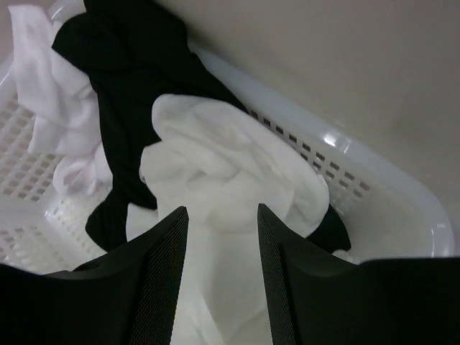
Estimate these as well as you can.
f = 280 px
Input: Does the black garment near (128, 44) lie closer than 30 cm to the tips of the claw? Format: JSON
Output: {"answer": true}
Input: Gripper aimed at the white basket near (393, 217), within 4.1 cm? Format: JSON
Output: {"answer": false}
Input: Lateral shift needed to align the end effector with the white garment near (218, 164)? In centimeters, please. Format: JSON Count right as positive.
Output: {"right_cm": -0.3}
